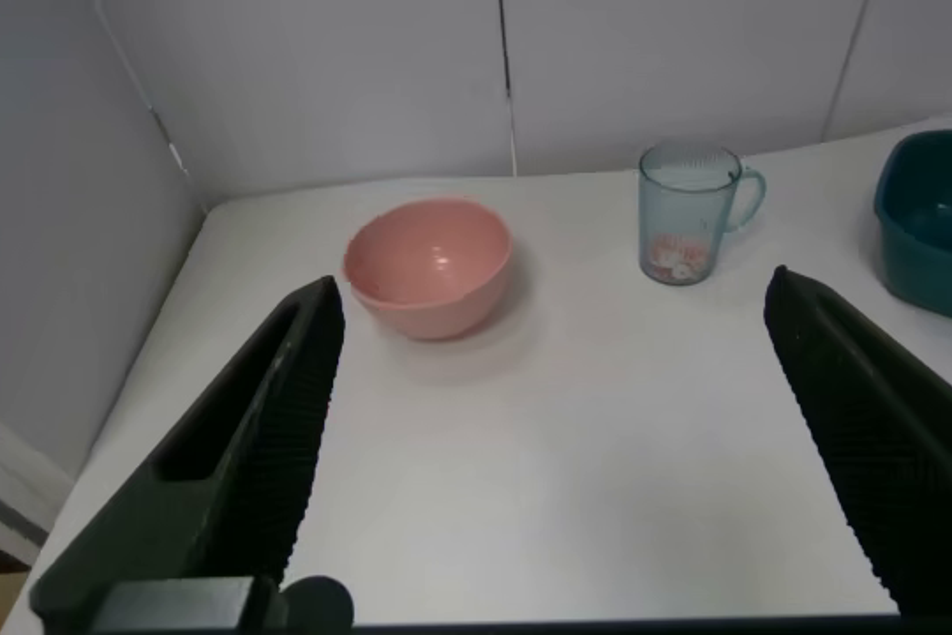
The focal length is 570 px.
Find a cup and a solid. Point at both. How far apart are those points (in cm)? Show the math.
Cup: at (688, 210), depth ~ 46.9 cm
Solid: at (679, 260), depth ~ 51.0 cm
Difference across the image ~ 3.7 cm
Depth difference = 51.0 - 46.9 = 4.1 cm
Distance = sqrt(difference across the image**2 + depth difference**2) = sqrt(3.7**2 + 4.1**2) = 5.5 cm
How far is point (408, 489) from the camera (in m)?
0.409
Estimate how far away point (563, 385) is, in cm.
46.4
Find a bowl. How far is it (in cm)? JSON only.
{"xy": [431, 265], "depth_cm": 56.2}
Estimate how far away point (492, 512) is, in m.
0.391
